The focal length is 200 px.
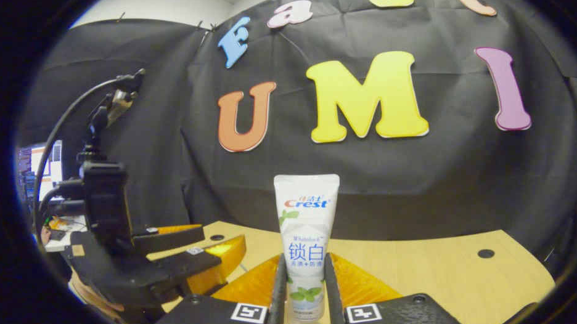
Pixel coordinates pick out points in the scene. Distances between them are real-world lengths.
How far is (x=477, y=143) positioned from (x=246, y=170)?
30.18 inches

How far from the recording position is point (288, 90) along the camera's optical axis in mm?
687

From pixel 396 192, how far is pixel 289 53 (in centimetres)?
71.2

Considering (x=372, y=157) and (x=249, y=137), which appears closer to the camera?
(x=372, y=157)

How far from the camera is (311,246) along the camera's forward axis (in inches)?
4.51

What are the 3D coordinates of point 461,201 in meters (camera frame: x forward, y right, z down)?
(0.372, 0.467, 0.123)

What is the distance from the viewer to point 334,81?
589 mm

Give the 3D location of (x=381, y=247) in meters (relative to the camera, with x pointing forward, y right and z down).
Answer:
(0.470, 0.260, 0.282)

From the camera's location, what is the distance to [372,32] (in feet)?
1.687

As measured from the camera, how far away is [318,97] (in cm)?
62.1

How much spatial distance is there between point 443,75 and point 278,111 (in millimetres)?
575

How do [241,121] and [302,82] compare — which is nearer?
[302,82]

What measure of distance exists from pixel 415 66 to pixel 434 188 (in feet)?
1.355

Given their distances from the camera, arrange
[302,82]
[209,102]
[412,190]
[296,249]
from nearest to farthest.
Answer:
[296,249]
[412,190]
[302,82]
[209,102]

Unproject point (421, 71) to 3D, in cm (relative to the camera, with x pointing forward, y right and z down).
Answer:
(42.0, 37.8, -30.9)

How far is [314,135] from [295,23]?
651 mm

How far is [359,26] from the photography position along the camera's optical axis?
0.541 meters

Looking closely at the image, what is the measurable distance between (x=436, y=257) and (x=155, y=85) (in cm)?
158.3

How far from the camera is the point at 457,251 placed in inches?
12.63

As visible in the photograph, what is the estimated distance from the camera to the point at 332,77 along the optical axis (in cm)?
59.3

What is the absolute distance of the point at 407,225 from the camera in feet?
1.548

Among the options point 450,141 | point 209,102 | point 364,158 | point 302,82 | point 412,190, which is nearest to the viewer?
point 450,141

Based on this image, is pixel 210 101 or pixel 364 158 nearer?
pixel 364 158
